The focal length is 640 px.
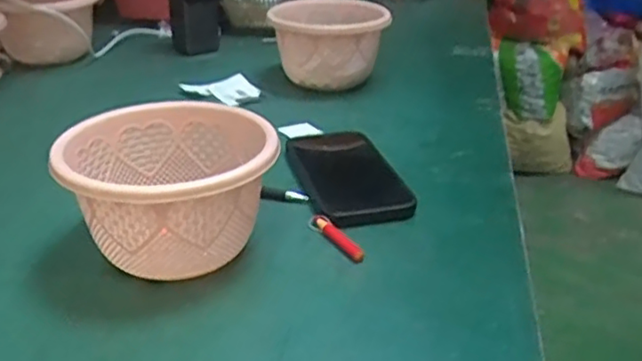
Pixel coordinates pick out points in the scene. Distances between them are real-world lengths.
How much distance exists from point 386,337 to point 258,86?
1.378ft

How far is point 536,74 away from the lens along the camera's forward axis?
205.0cm

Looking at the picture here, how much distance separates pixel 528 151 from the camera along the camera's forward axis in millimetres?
2150

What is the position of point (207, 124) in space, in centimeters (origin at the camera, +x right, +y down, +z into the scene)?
(-8.6, -4.3, 48.6)

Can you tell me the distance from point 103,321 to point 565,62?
6.989 ft

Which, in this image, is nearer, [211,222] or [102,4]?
[211,222]

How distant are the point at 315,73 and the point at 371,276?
1.147 feet

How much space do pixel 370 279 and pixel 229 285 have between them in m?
0.094

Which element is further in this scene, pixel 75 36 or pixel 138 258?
pixel 75 36

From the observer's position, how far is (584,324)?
1.609m

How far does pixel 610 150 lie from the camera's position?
240.3 centimetres

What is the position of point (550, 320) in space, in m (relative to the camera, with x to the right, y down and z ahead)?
(0.563, 0.343, 1.574)

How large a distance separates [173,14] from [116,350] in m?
0.575

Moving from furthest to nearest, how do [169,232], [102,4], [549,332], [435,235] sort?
[549,332], [102,4], [435,235], [169,232]

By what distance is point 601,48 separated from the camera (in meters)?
2.606

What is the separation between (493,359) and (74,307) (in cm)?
26.1

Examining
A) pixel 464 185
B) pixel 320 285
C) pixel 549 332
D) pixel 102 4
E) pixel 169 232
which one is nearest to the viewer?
pixel 169 232

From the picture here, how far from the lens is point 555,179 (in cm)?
219.2

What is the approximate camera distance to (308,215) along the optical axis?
0.509 m

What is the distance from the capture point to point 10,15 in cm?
75.2

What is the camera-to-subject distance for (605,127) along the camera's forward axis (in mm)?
2445

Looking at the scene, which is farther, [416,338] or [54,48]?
[54,48]

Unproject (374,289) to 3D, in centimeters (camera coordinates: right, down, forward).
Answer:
(3.6, 7.3, 42.8)
